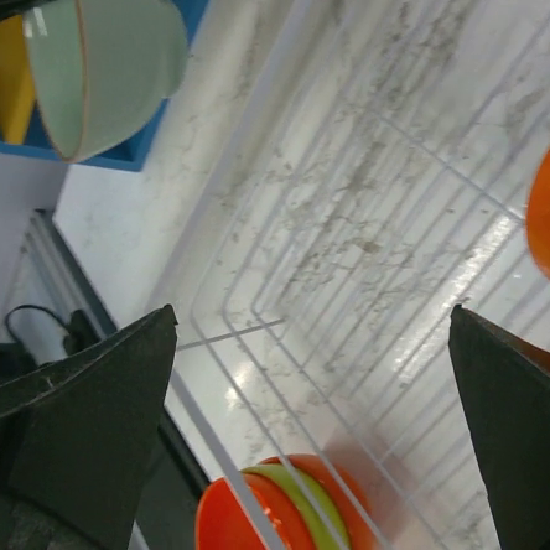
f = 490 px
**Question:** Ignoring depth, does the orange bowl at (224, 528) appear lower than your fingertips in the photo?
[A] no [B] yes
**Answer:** [B] yes

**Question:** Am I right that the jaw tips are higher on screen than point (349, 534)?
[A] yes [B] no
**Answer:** [A] yes

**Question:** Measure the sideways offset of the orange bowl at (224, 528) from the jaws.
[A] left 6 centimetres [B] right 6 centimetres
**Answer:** [A] left 6 centimetres

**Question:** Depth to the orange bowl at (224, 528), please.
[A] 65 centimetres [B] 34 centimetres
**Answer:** [B] 34 centimetres

